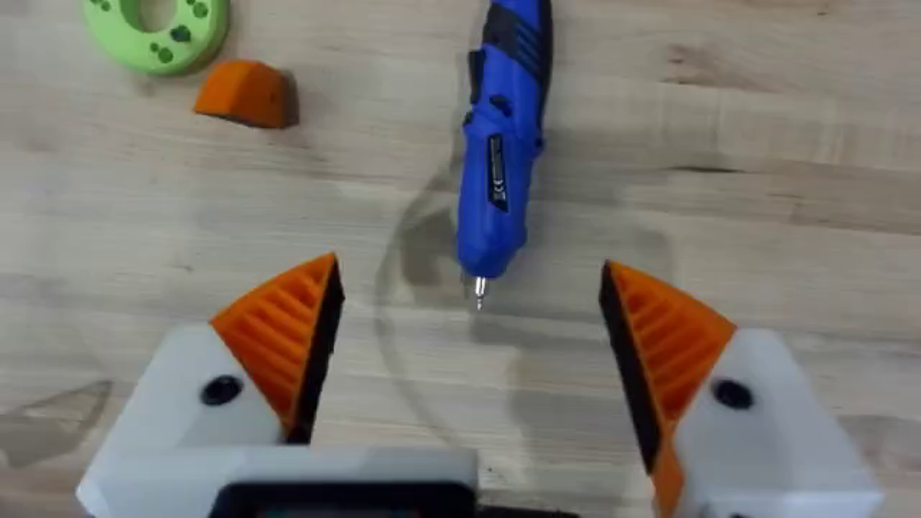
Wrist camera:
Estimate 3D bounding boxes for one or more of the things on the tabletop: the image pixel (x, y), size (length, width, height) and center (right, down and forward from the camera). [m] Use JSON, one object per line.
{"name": "orange plastic block", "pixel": [246, 92], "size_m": [0.038, 0.026, 0.088], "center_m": [-0.130, -0.103, 0.331]}

